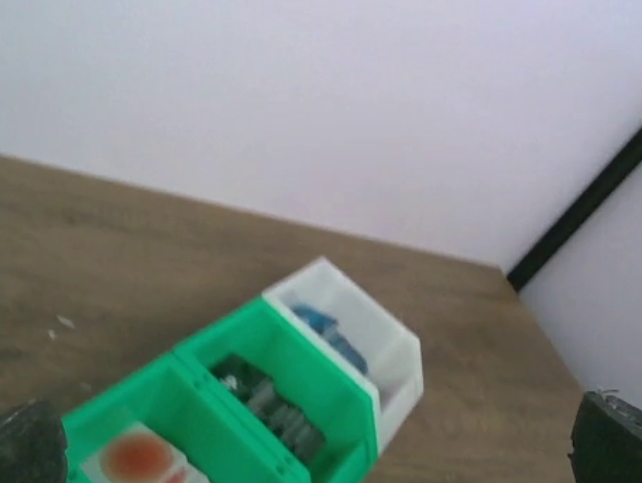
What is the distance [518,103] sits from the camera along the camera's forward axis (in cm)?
78.2

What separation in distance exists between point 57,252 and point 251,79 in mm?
291

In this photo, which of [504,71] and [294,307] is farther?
[504,71]

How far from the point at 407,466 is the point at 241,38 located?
492mm

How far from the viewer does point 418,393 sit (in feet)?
1.981

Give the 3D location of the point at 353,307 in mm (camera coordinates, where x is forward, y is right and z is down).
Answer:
(622, 36, 73)

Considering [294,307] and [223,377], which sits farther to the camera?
[294,307]

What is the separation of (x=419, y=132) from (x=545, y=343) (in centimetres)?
40.3

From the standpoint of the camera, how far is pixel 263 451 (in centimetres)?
40.7

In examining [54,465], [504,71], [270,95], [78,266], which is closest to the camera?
[54,465]

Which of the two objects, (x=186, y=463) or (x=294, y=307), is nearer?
(x=186, y=463)

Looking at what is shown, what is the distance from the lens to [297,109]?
2.278ft

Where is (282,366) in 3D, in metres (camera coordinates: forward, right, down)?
(0.532, -0.037, 0.119)

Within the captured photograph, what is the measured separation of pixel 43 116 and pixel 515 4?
579 mm

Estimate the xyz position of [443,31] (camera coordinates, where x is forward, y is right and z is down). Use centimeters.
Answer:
(67.6, 15.1, -25.9)

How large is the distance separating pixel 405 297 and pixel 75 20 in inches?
21.27

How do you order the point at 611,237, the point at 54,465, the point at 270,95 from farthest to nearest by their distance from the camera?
the point at 611,237, the point at 270,95, the point at 54,465

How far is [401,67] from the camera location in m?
0.693

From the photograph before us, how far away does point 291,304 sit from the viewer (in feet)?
2.015

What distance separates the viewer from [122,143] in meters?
0.661

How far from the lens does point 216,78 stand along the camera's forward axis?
2.096 feet

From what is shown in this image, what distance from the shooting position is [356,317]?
24.51 inches

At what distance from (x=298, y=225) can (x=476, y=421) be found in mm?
355
